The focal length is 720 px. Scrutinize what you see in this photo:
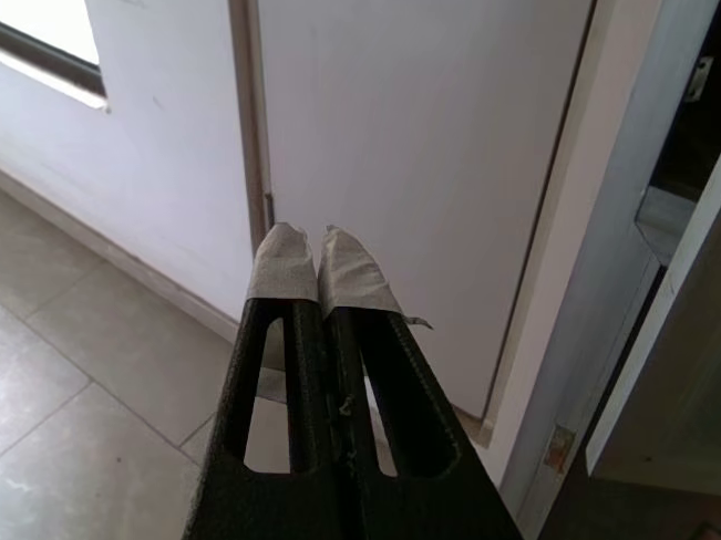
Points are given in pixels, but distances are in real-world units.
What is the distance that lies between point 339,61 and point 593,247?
0.53 metres

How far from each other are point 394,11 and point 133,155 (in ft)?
2.69

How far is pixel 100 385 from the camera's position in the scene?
1.66 meters

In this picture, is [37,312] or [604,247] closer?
[604,247]

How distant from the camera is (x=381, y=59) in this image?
104.6 cm

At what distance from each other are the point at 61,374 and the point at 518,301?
1125 millimetres

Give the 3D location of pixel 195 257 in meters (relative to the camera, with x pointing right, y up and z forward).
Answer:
(-0.394, 0.029, 1.673)

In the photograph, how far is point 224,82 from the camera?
124.7 centimetres

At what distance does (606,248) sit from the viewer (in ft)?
2.39

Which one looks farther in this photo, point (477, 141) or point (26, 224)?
point (26, 224)

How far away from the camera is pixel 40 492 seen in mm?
1453

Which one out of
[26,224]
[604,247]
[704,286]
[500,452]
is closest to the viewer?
[704,286]

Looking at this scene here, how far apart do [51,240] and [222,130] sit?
0.96 metres

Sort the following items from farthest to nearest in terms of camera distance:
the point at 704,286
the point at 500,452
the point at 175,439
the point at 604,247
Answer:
the point at 175,439, the point at 500,452, the point at 604,247, the point at 704,286

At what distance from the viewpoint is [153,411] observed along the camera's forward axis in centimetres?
161.6

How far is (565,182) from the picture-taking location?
3.121 ft

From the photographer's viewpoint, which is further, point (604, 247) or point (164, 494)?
point (164, 494)

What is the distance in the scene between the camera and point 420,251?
1.24 m

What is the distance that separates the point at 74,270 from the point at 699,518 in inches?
63.88

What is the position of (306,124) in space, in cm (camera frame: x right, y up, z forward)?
(-9.5, 24.7, 122.6)

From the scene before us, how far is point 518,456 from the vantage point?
3.285ft

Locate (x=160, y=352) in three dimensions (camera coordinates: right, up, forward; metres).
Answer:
(-0.501, -0.207, 1.739)

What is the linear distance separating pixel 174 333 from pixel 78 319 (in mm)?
274
